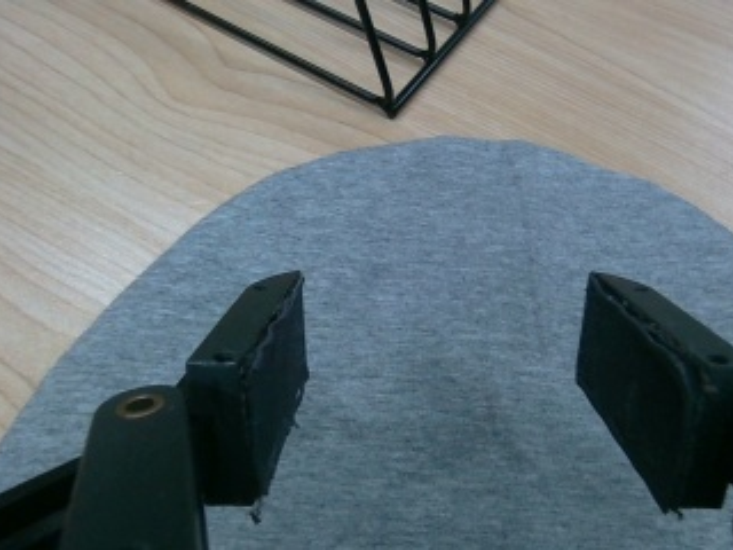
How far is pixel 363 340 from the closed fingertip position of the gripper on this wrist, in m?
0.034

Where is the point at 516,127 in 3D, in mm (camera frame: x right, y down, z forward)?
(58, -57, 187)

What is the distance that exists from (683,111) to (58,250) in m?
0.235

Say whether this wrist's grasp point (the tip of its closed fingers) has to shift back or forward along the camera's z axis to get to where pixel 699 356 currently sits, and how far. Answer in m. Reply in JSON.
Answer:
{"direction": "back", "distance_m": 0.048}

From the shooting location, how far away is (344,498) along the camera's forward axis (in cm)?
12.0

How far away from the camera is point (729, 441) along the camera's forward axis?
2.48 inches

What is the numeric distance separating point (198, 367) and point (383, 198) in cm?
10.4

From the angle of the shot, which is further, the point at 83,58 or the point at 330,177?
the point at 83,58

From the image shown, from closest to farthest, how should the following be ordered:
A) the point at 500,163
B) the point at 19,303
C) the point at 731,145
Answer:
the point at 19,303 → the point at 500,163 → the point at 731,145

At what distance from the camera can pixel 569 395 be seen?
13.3cm

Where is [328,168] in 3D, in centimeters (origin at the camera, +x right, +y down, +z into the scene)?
(-1.2, -3.5, 16.4)

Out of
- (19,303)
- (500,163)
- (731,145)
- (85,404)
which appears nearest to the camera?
(85,404)

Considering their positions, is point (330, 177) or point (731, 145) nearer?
point (330, 177)

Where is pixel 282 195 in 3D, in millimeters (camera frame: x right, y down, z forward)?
(-26, -25, 157)

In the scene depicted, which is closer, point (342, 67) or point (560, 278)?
point (560, 278)

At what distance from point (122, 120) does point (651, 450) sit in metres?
0.183

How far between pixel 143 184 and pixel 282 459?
9.9 centimetres

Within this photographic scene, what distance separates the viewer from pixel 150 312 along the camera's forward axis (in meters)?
0.135

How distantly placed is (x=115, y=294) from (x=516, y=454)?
0.119 metres

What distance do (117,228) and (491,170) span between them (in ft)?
0.395

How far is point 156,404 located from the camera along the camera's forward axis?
6.7 cm

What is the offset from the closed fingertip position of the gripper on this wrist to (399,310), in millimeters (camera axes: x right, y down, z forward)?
(-7, 4, 31)

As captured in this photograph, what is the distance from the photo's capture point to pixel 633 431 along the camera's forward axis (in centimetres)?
7.7

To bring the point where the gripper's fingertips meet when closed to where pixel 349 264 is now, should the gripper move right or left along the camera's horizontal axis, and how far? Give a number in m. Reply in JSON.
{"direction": "left", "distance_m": 0.021}

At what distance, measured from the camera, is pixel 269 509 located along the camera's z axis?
117mm

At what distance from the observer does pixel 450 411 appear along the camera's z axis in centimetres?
13.0

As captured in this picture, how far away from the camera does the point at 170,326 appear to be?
13.4cm
